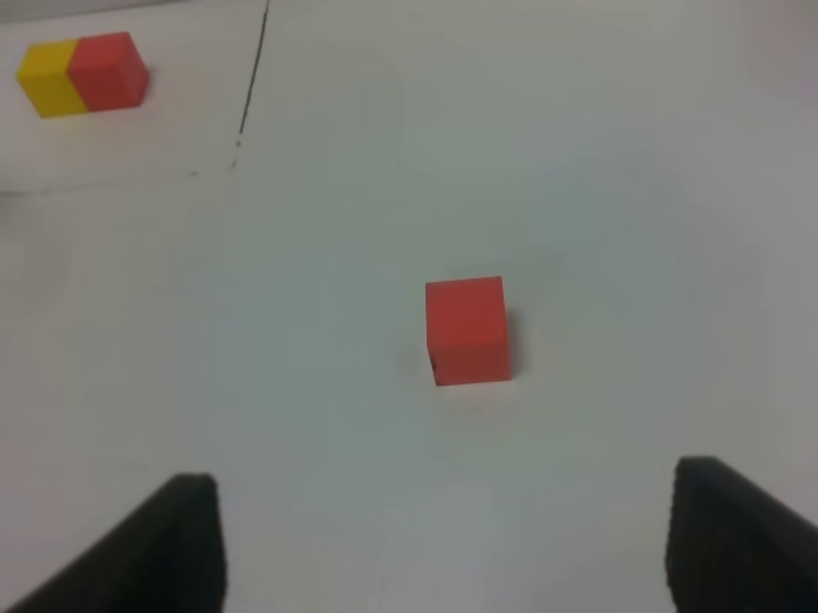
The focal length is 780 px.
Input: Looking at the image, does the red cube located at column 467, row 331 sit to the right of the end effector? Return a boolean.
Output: true
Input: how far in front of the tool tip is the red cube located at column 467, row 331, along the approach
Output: 0.234 metres
